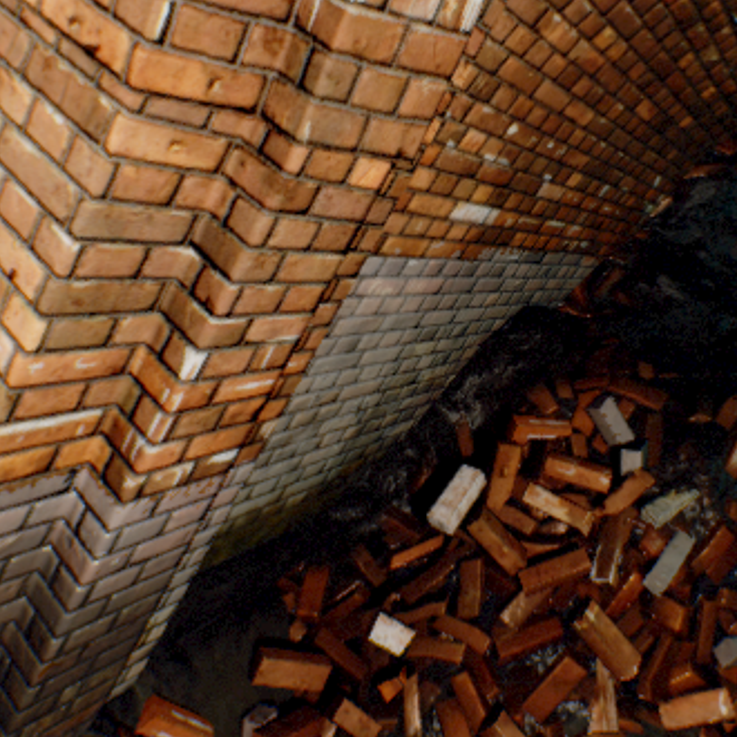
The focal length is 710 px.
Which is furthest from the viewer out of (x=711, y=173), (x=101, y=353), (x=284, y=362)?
(x=711, y=173)

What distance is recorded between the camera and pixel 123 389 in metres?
1.89

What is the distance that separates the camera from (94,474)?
1.98 m

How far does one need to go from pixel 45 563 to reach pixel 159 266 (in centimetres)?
94

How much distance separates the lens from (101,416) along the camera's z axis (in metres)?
1.90

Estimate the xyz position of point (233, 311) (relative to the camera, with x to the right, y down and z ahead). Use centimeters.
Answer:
(-30, -14, 172)

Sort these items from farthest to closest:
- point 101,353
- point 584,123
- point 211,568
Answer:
point 211,568 → point 584,123 → point 101,353

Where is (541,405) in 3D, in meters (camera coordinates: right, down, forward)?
(0.90, 0.17, 3.63)

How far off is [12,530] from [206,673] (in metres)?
1.51

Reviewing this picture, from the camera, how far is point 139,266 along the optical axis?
5.40ft

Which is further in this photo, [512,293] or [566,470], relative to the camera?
[512,293]

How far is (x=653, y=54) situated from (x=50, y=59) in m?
2.30

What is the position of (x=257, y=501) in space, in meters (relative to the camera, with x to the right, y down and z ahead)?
(-0.44, 0.53, 3.20)

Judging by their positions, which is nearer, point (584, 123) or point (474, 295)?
point (584, 123)

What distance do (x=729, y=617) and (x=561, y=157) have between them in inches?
92.9

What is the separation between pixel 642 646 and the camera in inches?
131

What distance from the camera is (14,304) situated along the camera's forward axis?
5.29 ft

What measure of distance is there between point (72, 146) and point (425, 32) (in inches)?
30.0

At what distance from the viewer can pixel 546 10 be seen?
2.05m

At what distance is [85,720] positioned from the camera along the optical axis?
8.54 feet

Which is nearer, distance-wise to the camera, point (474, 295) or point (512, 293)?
point (474, 295)

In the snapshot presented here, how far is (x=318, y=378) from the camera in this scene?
2856 mm

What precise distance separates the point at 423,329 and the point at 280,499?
98 cm
